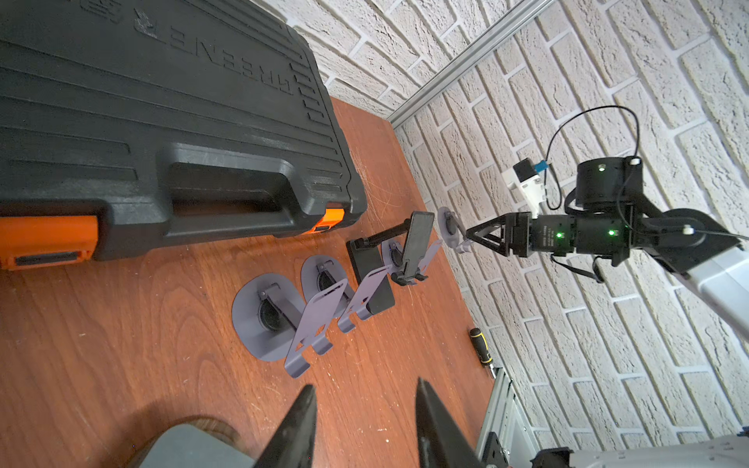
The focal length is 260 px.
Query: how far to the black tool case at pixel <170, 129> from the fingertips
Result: 220 mm
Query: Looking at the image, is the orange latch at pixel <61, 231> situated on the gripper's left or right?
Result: left
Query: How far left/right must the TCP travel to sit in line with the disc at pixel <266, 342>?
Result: 104 mm left
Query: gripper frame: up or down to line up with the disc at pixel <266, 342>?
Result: down
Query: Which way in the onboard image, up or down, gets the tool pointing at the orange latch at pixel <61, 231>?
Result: up
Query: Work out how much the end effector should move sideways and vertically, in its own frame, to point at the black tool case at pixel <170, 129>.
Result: 147 mm left; 70 mm up
